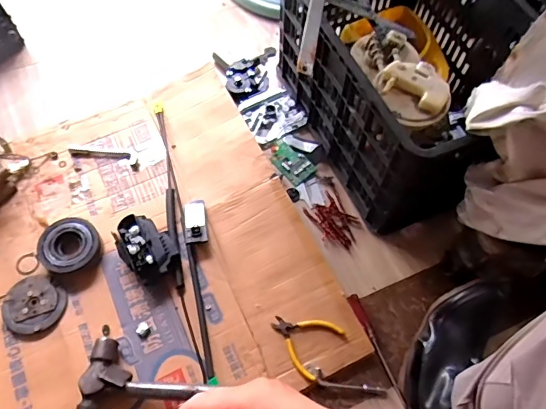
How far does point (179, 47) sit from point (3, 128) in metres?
0.435

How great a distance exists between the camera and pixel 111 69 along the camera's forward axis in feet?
3.516

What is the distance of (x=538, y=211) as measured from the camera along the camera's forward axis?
644mm

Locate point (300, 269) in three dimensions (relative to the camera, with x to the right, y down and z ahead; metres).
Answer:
(0.048, 0.113, 0.788)

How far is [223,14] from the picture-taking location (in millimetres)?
1147

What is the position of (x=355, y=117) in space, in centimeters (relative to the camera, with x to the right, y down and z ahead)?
(13.8, -14.6, 75.3)

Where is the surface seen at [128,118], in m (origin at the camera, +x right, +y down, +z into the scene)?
(-0.310, -0.184, 0.969)

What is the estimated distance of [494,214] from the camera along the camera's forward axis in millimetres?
664

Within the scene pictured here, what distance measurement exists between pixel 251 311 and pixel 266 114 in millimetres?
428

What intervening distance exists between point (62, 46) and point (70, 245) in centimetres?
56.6

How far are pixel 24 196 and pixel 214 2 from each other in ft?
2.240

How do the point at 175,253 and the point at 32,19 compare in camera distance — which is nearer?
the point at 175,253

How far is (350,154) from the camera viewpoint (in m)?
0.830

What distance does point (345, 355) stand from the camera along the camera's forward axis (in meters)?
0.744

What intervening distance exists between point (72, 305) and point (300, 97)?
0.604 m

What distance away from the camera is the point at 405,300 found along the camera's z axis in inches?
31.65

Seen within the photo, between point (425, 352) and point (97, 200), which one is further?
point (97, 200)

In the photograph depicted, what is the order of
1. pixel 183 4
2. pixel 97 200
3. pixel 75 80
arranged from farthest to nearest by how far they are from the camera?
pixel 183 4 > pixel 75 80 > pixel 97 200

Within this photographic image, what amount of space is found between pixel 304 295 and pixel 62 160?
56.3 cm

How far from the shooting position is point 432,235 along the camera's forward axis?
0.859 m

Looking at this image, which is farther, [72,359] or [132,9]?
[132,9]

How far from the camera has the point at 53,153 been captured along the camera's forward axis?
3.053 ft

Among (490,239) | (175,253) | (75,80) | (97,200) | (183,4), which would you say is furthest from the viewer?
(183,4)
